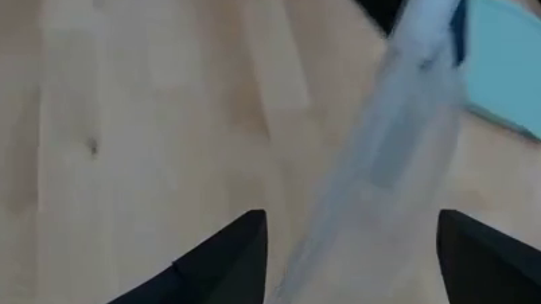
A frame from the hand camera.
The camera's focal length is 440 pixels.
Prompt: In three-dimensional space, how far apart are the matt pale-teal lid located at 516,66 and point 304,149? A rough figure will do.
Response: The distance from the matt pale-teal lid located at 516,66 to point 304,149 is 0.25 metres.

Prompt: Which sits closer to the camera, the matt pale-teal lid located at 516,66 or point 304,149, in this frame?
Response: The matt pale-teal lid located at 516,66 and point 304,149 differ in depth, and the closer of them is point 304,149.

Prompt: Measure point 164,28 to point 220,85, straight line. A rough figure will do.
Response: Measured in 3D, the distance from point 164,28 to point 220,85 is 0.08 metres.

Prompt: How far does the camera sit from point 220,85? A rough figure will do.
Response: Seen from the camera, point 220,85 lies at a depth of 0.39 metres.

